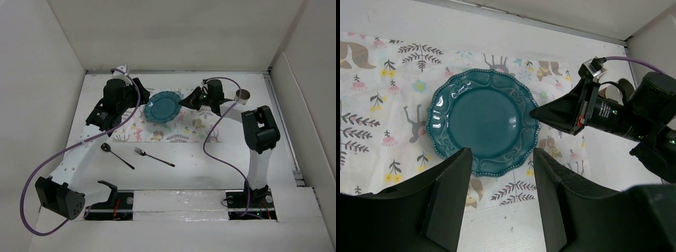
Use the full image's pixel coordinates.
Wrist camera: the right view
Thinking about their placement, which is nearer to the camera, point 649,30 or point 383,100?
point 383,100

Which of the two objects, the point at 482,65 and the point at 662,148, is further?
the point at 482,65

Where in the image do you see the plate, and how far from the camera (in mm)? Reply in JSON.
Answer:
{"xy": [483, 123], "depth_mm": 380}

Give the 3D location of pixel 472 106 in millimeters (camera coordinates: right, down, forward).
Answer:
(-69, -41, 382)

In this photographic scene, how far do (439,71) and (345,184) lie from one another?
262mm

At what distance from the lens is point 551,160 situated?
114 mm

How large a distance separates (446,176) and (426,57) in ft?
1.33

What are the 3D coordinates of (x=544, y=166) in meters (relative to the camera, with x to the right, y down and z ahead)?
(0.018, 0.019, 0.103)

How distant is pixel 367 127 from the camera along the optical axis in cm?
35.4

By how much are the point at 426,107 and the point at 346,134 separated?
0.14 m

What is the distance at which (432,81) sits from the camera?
1.381 feet

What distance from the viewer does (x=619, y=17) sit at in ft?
2.19

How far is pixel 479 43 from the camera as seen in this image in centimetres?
49.6

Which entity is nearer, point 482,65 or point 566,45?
point 482,65

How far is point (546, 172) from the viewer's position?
0.10 meters

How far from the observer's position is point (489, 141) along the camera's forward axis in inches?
14.70

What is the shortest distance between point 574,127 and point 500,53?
0.911 feet

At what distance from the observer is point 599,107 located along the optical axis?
358mm
